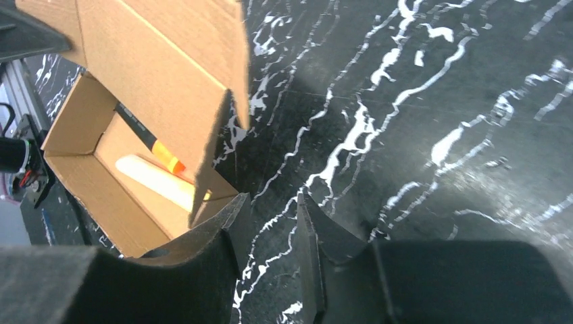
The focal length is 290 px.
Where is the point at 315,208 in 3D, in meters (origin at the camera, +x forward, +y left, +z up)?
(0.118, -0.012, -0.017)

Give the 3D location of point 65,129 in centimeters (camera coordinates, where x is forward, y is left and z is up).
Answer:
(29.1, 22.3, 3.5)

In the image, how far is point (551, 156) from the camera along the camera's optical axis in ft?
0.520

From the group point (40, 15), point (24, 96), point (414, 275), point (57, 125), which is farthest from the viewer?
point (24, 96)

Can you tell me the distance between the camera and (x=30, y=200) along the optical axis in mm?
496

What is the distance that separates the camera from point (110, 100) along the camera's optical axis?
1.002ft

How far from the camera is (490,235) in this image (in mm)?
168

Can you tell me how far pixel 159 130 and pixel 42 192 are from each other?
1.310ft

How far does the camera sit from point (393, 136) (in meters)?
0.203

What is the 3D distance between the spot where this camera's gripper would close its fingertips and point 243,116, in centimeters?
4.4

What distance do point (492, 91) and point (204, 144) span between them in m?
0.180

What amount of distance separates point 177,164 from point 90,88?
0.114 m

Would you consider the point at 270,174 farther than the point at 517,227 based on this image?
Yes

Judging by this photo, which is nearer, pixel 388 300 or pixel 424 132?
pixel 388 300

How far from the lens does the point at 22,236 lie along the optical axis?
0.502 metres

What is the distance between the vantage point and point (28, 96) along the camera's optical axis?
0.575 metres

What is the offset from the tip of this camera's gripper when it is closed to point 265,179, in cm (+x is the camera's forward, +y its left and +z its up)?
(10.6, 1.1, 0.5)

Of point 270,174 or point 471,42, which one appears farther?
point 270,174

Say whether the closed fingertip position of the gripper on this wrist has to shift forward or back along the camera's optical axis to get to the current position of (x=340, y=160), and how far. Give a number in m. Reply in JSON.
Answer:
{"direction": "forward", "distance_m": 0.072}

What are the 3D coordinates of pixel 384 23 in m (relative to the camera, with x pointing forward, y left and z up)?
(0.217, -0.072, 0.105)

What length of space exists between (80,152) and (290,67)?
24.7 centimetres

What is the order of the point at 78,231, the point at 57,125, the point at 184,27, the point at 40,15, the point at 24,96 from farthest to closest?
the point at 24,96 → the point at 78,231 → the point at 57,125 → the point at 40,15 → the point at 184,27

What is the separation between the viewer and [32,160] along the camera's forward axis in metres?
0.502

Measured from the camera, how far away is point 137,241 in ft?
0.882

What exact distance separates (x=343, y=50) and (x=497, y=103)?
4.46 inches

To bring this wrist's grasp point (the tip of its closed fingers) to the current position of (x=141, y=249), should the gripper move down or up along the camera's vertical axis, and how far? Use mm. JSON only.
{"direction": "down", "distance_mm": 59}

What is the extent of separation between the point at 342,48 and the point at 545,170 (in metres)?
0.154
